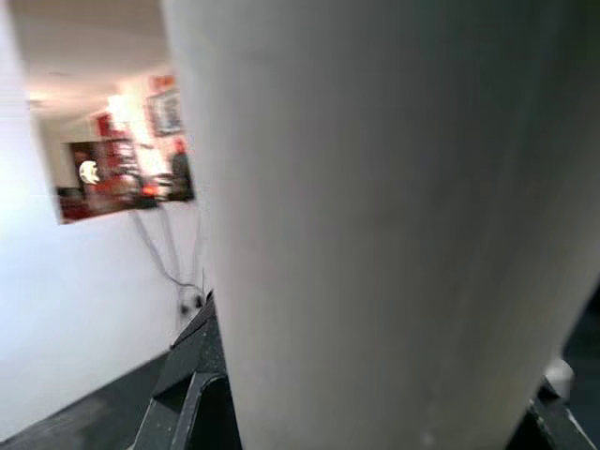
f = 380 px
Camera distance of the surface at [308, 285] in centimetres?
5.0
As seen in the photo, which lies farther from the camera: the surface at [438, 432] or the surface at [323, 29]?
surface at [438, 432]
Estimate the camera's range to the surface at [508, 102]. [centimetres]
3.8
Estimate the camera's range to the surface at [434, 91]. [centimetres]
3.8
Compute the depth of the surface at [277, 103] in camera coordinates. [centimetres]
4.2
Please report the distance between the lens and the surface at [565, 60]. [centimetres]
3.7
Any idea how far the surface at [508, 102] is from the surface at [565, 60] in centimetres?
0.6
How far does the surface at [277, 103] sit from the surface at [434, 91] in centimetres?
1.6
